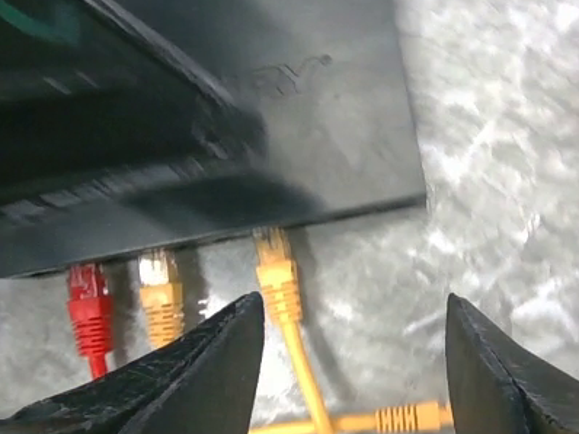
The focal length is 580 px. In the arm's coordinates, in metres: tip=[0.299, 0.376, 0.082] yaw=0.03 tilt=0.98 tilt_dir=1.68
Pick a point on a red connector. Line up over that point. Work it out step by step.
Red connector: pixel (90, 302)
Going straight down, the gripper lands at: (379, 307)
Error right in the image ≈ -0.105 m
Error up in the image ≈ 0.001 m
Image right, in the arm's axes = (cos(yaw), sin(yaw)) = (cos(0.03), sin(0.03)) = (1.000, 0.030)
Image up, in the arm's axes = (-sin(yaw), cos(yaw)) = (-0.030, 1.000)
Move = error right × image right + error up × image up = -0.105 × (1.000, 0.030) + 0.001 × (-0.030, 1.000) = (-0.105, -0.002) m
New position = tip + move = (0.299, 0.376) + (-0.105, -0.002) = (0.194, 0.374) m
Length of the move = √((-0.105)² + (-0.002)²) = 0.105 m
Lined up before the move (within 0.02 m)? 0.105 ≥ 0.02, so no
